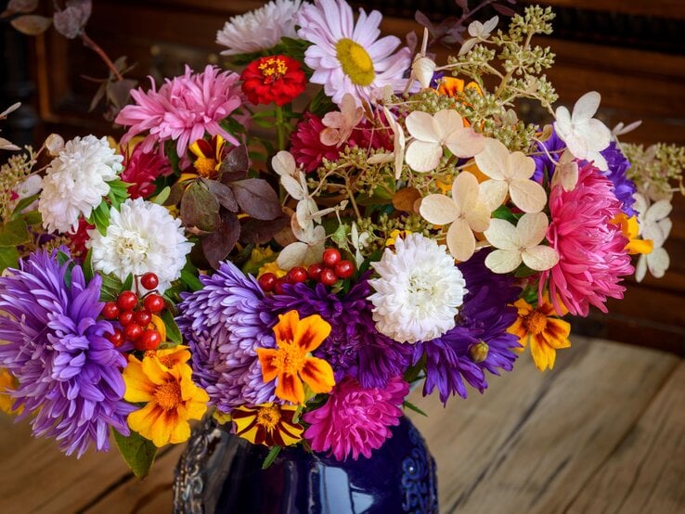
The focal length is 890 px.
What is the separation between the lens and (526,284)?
617 millimetres

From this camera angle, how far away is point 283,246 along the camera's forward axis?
609mm

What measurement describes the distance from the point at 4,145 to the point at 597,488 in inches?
24.6

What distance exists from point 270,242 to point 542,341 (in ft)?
0.67

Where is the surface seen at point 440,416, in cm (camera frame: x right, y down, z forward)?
(11, 18, 99)

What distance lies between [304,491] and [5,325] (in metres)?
0.25

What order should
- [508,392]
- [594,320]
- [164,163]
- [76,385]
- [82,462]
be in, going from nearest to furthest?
[76,385] < [164,163] < [82,462] < [508,392] < [594,320]

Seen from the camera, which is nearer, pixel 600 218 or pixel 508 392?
pixel 600 218

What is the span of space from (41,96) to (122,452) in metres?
1.58

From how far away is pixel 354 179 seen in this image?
0.59 m

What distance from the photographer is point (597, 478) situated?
2.89ft

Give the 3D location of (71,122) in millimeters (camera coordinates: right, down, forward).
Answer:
(-606, -301, 1978)

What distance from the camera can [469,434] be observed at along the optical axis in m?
0.95

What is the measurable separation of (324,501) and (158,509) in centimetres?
23

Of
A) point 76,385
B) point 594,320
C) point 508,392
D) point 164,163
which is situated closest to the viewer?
point 76,385

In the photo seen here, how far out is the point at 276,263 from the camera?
0.58 meters

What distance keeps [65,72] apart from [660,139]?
1.29 metres

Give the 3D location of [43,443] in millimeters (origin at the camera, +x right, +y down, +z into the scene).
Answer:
(-305, 189, 901)

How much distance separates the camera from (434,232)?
0.60m

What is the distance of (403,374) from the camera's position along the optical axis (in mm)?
591

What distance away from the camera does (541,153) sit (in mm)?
548

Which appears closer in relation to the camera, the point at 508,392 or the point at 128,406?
the point at 128,406

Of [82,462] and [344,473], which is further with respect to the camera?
[82,462]
